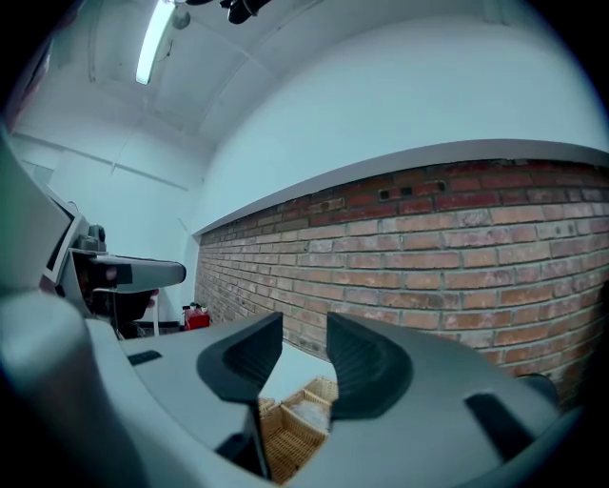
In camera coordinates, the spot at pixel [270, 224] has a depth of 79.7 cm.
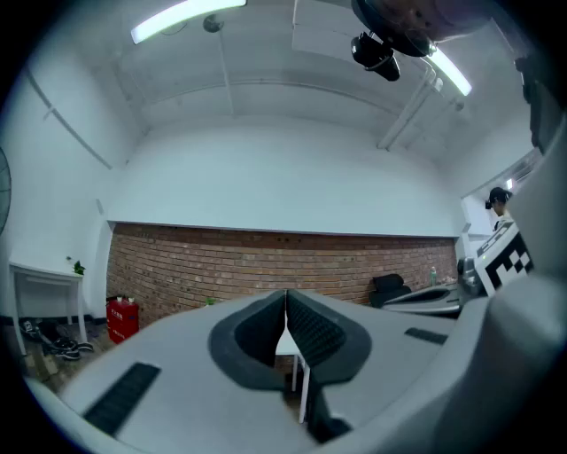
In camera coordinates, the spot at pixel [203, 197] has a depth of 110.2 cm.
